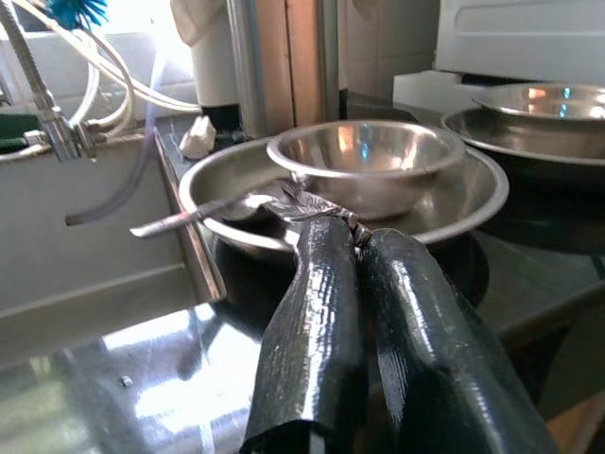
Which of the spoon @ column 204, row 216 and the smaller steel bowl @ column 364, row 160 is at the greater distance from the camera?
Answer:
The smaller steel bowl
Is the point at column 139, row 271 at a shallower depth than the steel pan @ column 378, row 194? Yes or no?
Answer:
No
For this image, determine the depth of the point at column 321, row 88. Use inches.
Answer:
15.6 in
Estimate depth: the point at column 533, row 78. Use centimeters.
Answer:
44.0 cm
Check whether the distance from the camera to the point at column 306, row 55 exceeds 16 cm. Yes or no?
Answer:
Yes
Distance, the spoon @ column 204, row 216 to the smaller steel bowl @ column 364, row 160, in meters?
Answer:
0.130 m
